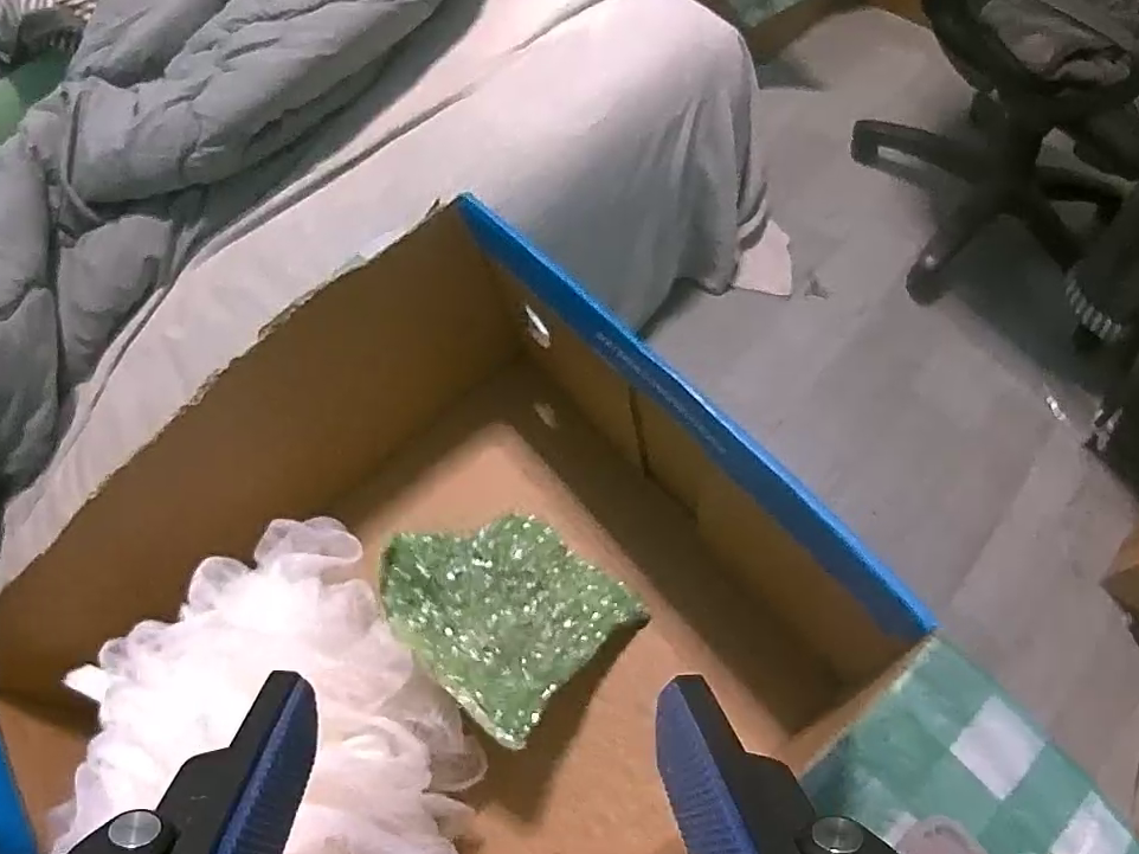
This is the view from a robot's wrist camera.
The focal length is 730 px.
### Set the gripper width for the green sponge at (507, 612): how wide is it?
approximately 7.3 cm

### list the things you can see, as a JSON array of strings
["cardboard box", "white mesh bath pouf", "sparkly green sponge-like piece", "gripper fingers", "grey comforter", "bed with light sheet", "office chair", "green and white checkered surface", "grey floor"]

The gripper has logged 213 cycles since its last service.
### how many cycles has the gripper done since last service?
The gripper has done 213 cycles since its last service.

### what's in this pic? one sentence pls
A gripper is held over an open cardboard box containing a white mesh bath pouf and a sparkly green sponge-like piece, with a bed and an office chair in the background.

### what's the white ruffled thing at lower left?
It's a mesh bath pouf.

### Estimate the camera's range to the green sponge at (507, 612).
approximately 25.9 cm

